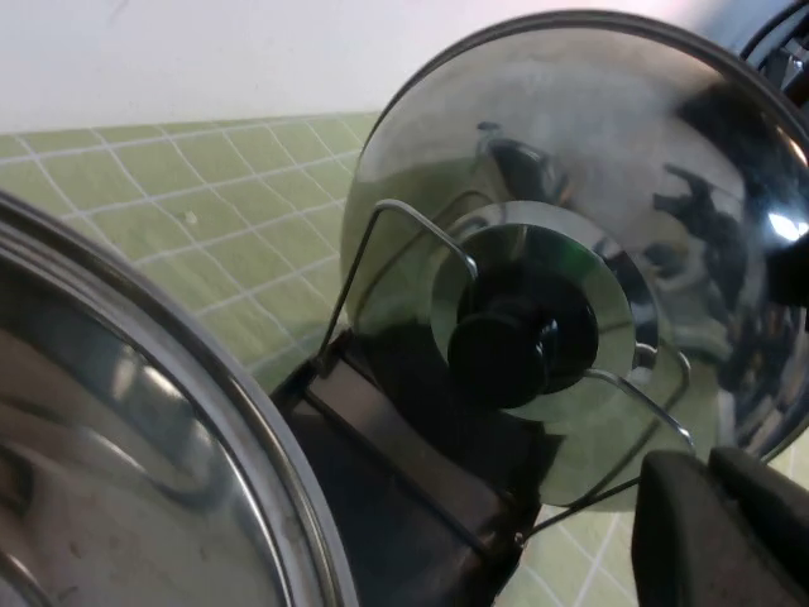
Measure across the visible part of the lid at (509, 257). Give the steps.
Actual size ≈ 16.9 cm
Edge pixels: (341, 257), (769, 257)
Apparent size = 769 − 341 = 428 px
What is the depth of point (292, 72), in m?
0.607
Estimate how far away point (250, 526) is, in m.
0.186
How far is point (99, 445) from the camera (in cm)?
20.5
